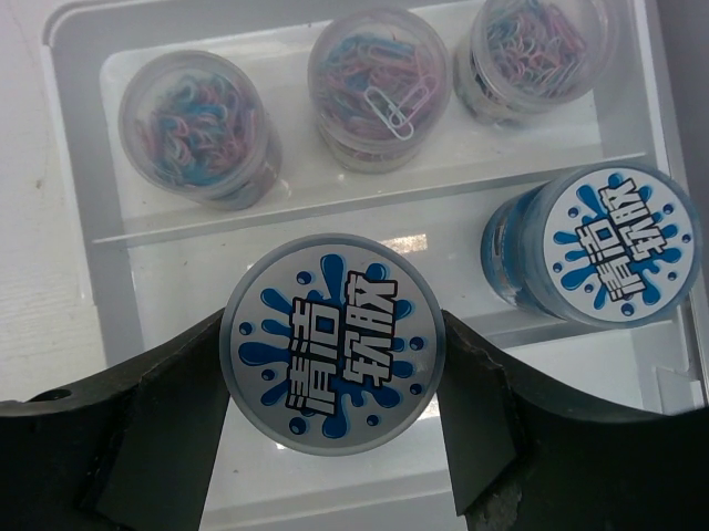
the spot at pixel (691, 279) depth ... 16.3 centimetres
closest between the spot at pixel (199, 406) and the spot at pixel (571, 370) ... the spot at pixel (199, 406)
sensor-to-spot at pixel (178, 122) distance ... 18.1 centimetres
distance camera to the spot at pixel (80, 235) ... 18.9 centimetres
